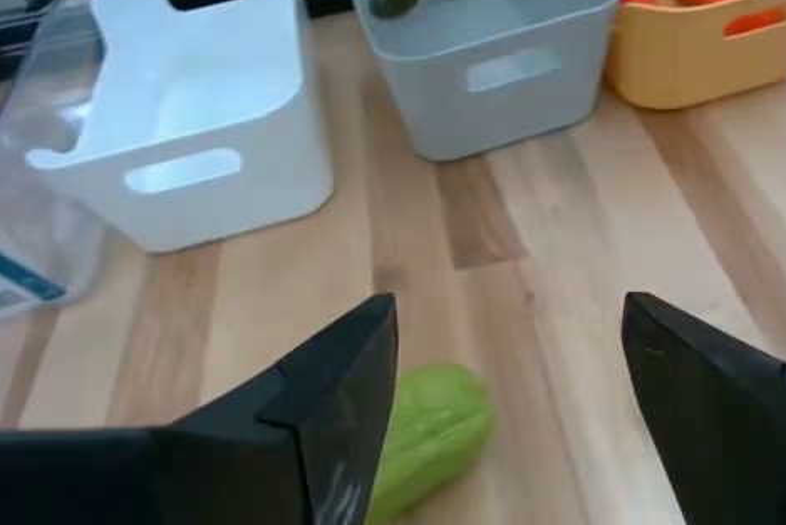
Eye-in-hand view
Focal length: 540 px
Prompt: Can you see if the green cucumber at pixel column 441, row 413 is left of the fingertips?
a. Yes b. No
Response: a

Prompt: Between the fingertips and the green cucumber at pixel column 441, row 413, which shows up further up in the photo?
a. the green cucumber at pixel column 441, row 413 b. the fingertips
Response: b

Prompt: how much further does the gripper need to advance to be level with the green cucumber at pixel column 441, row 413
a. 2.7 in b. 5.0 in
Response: a

